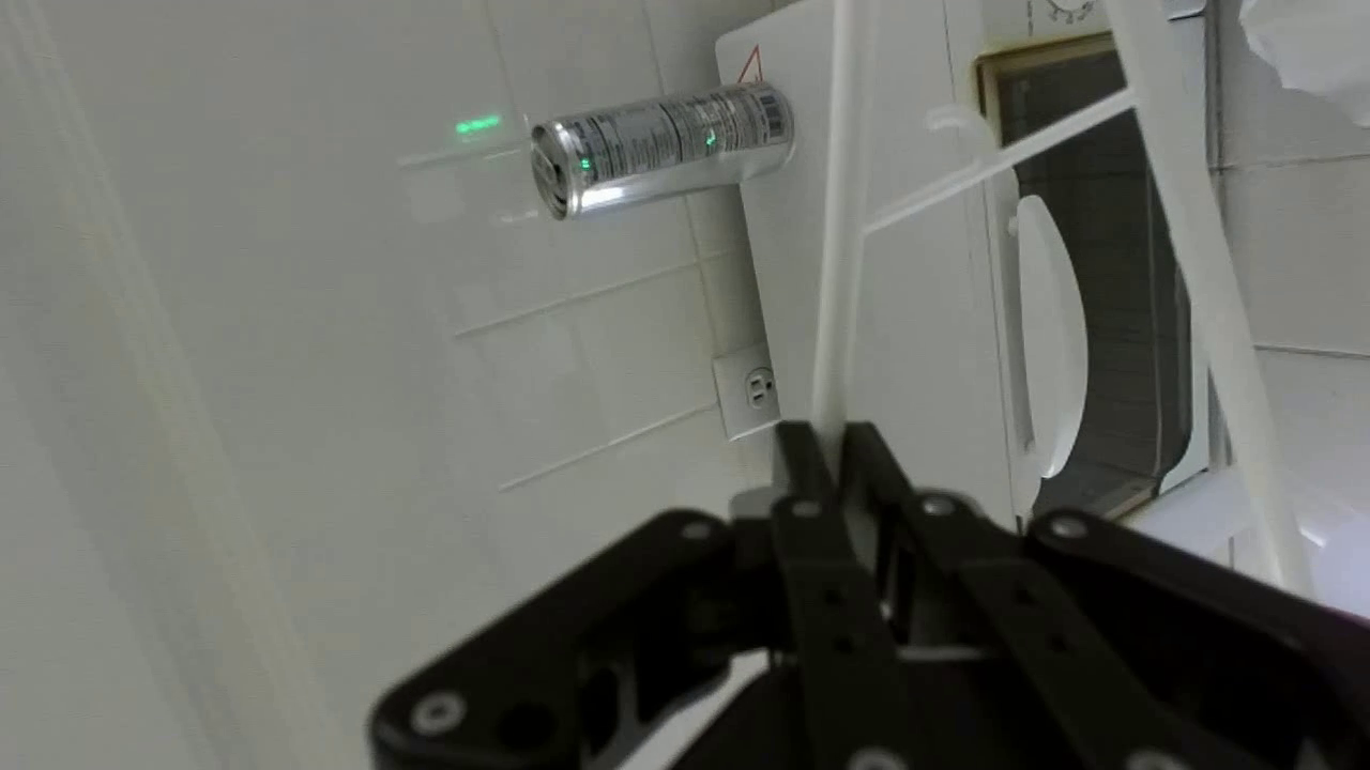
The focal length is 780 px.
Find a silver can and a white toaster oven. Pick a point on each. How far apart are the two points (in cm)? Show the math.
Silver can: pixel (664, 145), depth ≈ 45.3 cm
White toaster oven: pixel (922, 310), depth ≈ 45.2 cm
Gap in the image plane ≈ 17.6 cm
Depth gap = 45.3 - 45.2 = 0.1 cm
Distance = sqrt(gap in the image plane^2 + depth gap^2) = sqrt(17.6^2 + 0.1^2) = 17.6 cm
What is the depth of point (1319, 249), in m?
0.447
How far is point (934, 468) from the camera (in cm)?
48.1
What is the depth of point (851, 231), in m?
0.150
